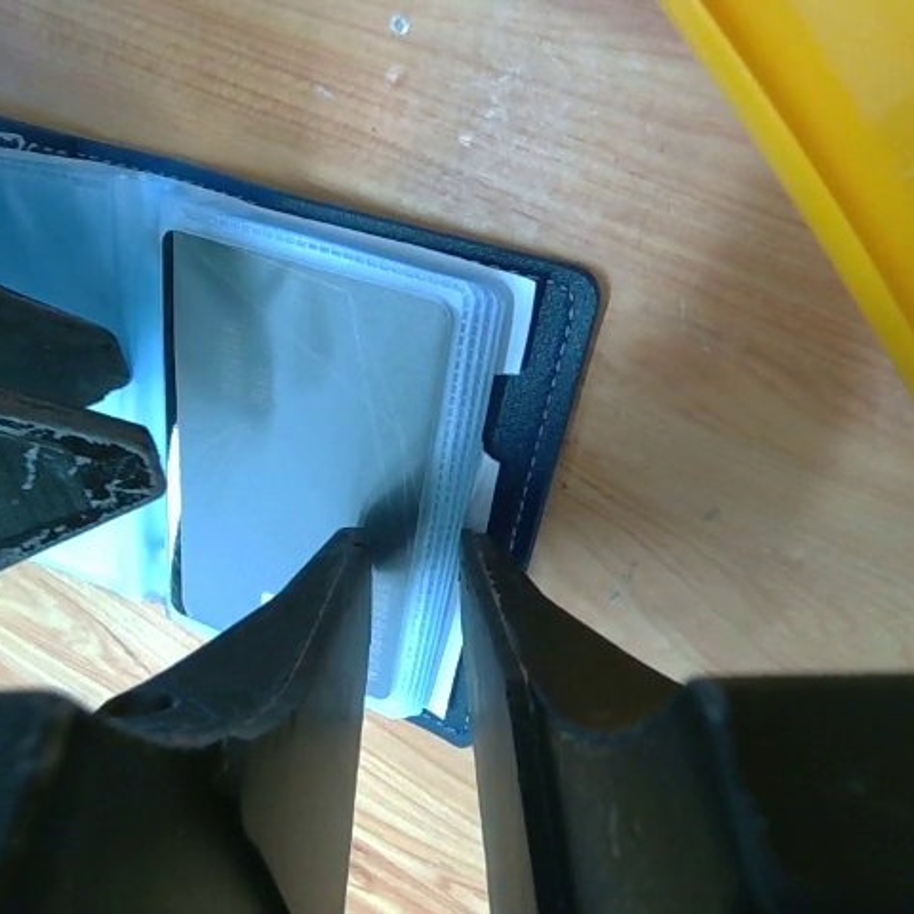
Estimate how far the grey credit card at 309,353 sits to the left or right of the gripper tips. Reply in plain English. With respect to the gripper tips, the lateral displacement of the grey credit card at 309,353 is 1.4 cm to the left.
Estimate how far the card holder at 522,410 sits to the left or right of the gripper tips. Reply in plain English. With respect to the gripper tips, the lateral displacement of the card holder at 522,410 is 2.2 cm to the right.
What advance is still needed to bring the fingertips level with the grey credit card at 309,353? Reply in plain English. Along the tool axis, the grey credit card at 309,353 sits beyond the tool tip by 2.3 cm.
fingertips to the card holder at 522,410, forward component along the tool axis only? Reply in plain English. The fingertips would draw even with the card holder at 522,410 after a forward move of 1.0 cm.
